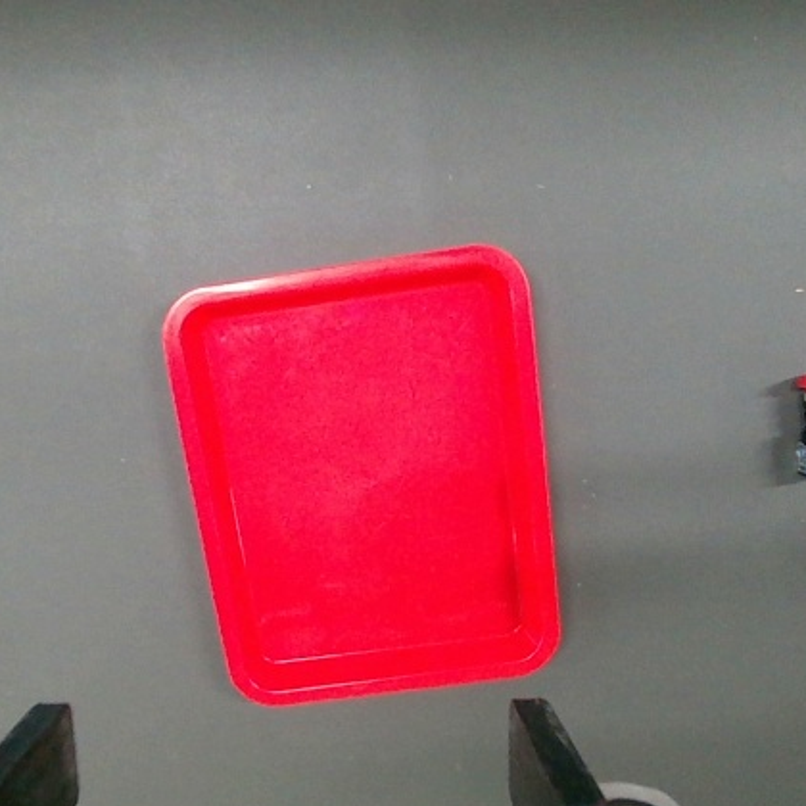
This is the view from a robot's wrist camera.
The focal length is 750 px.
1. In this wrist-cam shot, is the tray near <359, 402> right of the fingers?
Yes.
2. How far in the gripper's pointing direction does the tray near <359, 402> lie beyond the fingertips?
418 mm.
